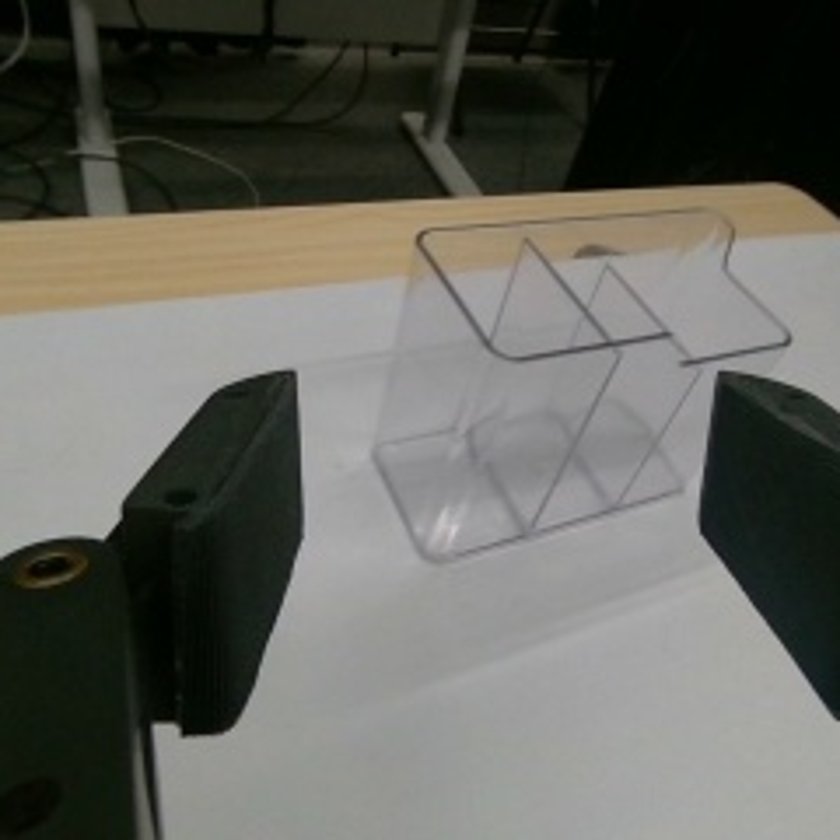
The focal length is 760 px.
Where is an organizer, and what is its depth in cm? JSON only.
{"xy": [579, 320], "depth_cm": 25.9}
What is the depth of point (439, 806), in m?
0.220
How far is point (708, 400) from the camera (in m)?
0.271
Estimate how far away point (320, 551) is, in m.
0.269
